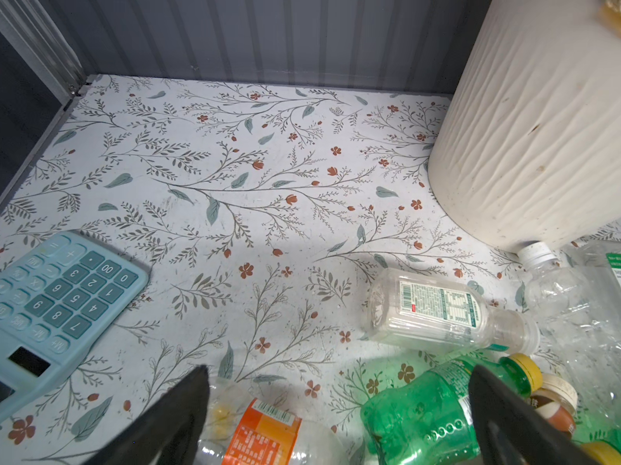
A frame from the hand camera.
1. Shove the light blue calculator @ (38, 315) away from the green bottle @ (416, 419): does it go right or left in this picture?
left
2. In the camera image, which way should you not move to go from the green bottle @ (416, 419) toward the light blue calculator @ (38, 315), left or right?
right
